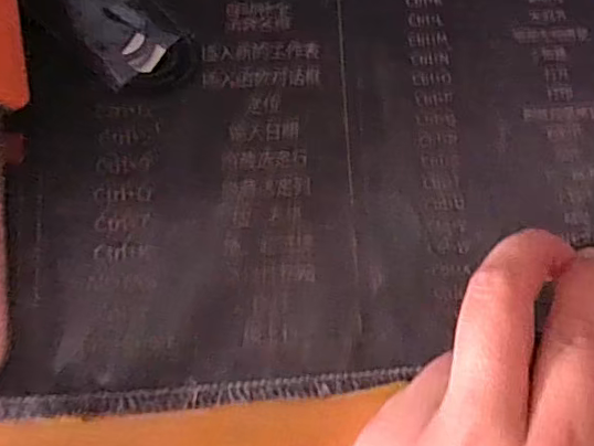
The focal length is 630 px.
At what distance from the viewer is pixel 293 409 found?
0.702 feet

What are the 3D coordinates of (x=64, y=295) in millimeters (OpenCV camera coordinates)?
(-76, 24, 220)

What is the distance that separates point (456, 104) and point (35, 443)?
0.598 feet

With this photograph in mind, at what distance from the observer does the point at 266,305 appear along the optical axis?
22.0 cm

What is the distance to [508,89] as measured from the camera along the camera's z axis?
228mm

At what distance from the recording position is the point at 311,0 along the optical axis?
0.767 ft

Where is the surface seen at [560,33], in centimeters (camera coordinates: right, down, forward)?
(10.1, -7.3, 23.1)

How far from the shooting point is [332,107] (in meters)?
0.228

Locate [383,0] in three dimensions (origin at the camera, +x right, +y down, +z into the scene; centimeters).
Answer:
(3.3, -8.4, 23.4)

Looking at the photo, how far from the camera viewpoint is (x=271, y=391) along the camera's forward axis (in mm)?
214

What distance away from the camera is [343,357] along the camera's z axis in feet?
0.709

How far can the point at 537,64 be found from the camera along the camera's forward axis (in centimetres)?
22.9

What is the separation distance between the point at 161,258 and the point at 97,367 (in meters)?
0.040

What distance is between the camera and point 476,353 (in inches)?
6.79

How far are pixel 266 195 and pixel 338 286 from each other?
0.041 meters

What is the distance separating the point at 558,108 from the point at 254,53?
0.375 feet

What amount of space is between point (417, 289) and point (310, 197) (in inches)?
1.96

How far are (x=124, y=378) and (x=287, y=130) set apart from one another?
10.0 centimetres
